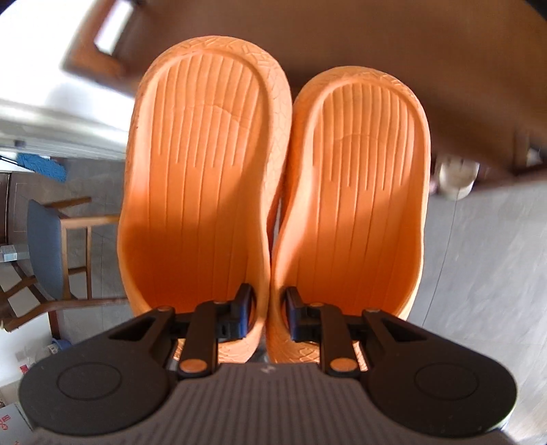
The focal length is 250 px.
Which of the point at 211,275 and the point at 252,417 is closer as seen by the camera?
the point at 252,417

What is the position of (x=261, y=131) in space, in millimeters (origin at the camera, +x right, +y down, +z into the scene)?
(-7, -53, 123)

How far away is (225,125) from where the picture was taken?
12.6cm

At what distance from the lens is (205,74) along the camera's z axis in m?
0.12

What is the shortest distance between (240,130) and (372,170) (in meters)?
0.07

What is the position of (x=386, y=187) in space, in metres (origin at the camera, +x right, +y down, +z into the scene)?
(0.062, -0.027, 0.132)

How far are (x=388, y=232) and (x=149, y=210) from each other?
0.456ft

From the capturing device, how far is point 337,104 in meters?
0.12

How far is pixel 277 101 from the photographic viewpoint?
4.62 inches

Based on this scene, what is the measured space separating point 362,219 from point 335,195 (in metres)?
0.02

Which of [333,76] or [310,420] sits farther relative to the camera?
[333,76]

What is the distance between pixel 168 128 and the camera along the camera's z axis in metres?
0.13

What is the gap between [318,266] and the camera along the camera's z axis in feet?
0.47

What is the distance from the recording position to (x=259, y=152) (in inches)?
4.89

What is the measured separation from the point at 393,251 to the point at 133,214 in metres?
0.15

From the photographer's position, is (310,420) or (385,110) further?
(385,110)

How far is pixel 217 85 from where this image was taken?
12.0 centimetres
